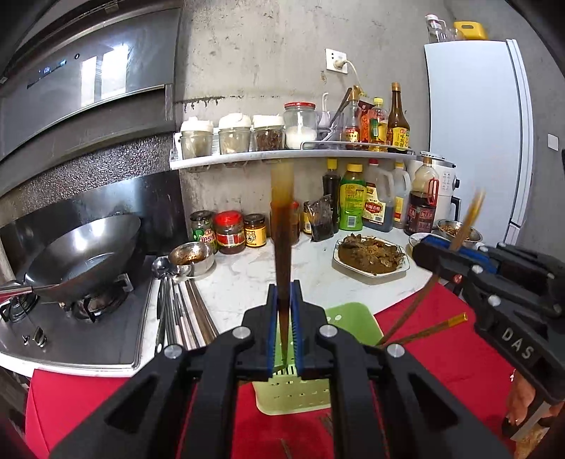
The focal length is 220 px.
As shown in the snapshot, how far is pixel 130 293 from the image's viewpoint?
428 millimetres

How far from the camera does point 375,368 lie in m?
0.06

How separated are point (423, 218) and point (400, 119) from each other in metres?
0.36

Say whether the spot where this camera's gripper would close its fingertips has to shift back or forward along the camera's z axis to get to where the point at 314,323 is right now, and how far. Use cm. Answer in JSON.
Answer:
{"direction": "back", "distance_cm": 4.2}

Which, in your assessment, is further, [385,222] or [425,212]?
[385,222]

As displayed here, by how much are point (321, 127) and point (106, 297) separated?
0.72m

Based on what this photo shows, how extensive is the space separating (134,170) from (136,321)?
40.8 cm

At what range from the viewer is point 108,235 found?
468 mm

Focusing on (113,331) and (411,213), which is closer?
(113,331)

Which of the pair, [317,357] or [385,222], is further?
[385,222]

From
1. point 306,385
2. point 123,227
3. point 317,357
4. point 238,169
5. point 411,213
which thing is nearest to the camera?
point 317,357

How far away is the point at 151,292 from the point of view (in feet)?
1.48

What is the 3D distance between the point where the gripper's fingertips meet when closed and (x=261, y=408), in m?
0.22

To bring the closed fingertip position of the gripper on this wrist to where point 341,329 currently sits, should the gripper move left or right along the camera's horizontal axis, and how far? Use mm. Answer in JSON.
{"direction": "right", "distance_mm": 24}

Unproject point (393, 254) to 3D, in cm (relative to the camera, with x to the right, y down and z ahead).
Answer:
(31.5, 4.6, 55.7)

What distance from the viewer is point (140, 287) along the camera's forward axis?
0.46 meters

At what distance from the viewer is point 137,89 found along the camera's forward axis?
36.5cm

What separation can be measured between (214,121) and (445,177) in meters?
0.83

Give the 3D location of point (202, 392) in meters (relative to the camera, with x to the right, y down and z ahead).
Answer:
(-0.023, 0.046, 0.049)

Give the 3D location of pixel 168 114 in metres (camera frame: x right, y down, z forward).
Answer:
(-0.289, -0.315, 0.438)

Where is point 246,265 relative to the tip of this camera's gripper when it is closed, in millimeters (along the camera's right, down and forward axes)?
(-96, 39, 447)

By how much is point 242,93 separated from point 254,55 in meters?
0.14

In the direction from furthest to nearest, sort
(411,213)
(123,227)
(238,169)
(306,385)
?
1. (411,213)
2. (238,169)
3. (123,227)
4. (306,385)

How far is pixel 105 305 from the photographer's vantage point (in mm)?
364

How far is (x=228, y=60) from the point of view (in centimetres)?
45.6

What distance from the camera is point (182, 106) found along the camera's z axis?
47.7 cm

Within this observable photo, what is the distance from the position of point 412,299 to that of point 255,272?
15.33 inches
